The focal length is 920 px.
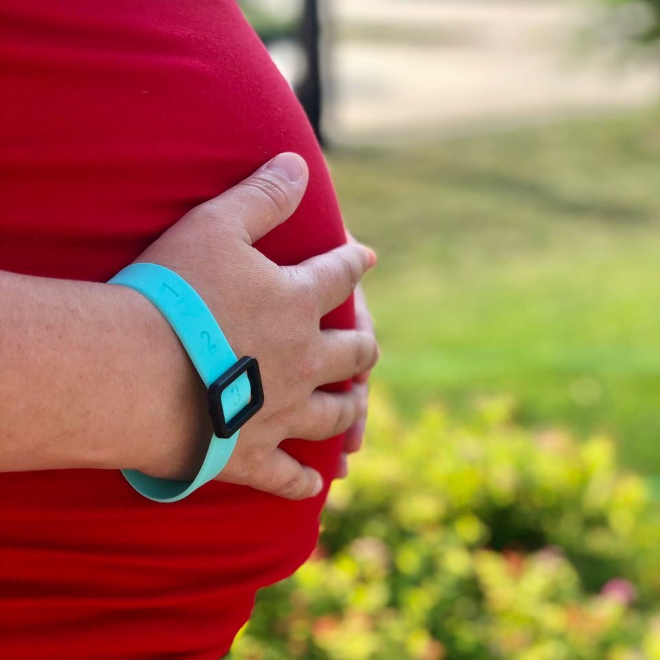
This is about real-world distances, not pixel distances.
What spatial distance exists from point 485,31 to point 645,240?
11.6 m

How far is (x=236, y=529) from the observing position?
41.1 inches

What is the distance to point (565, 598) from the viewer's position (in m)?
2.65

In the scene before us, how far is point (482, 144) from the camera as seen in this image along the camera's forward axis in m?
9.58

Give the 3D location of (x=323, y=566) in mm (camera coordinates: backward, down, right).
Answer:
(-2617, 671, -19)

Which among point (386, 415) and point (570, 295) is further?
point (570, 295)

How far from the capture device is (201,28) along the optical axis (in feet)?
3.51

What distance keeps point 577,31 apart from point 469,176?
196 inches

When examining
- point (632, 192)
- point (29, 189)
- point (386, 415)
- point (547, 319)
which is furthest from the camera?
point (632, 192)

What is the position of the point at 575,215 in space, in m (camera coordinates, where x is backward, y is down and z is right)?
(-7.43, -0.92, 1.98)

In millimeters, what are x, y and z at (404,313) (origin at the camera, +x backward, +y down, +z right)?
(-5441, -99, 441)

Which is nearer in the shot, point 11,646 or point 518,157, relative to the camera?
point 11,646

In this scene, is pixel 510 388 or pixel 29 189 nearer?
pixel 29 189

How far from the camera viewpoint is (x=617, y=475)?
3545 millimetres

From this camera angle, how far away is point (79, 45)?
945 mm

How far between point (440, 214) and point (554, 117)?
389cm

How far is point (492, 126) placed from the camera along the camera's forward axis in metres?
10.3

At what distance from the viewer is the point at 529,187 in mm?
8148

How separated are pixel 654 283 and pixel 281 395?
5.10 meters

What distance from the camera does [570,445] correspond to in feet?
11.2

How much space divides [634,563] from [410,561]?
849mm

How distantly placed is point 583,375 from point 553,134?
614cm

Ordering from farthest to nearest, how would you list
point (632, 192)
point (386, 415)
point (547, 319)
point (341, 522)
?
point (632, 192) → point (547, 319) → point (386, 415) → point (341, 522)
